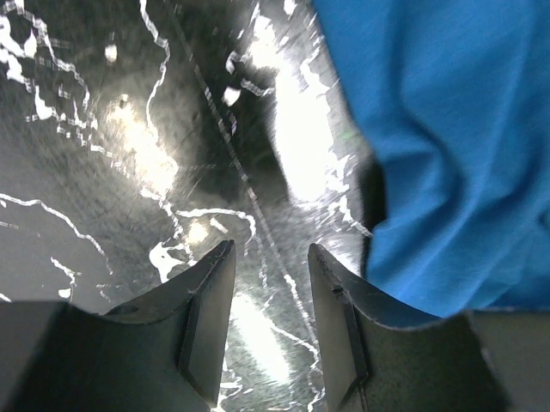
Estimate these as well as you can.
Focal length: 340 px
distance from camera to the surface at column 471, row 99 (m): 0.135
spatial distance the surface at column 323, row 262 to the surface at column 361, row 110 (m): 0.073
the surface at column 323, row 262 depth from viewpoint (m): 0.116
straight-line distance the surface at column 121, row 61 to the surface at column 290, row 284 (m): 0.142
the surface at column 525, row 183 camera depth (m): 0.149
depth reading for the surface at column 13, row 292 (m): 0.172
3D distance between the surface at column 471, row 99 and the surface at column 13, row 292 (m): 0.236
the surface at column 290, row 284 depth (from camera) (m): 0.199
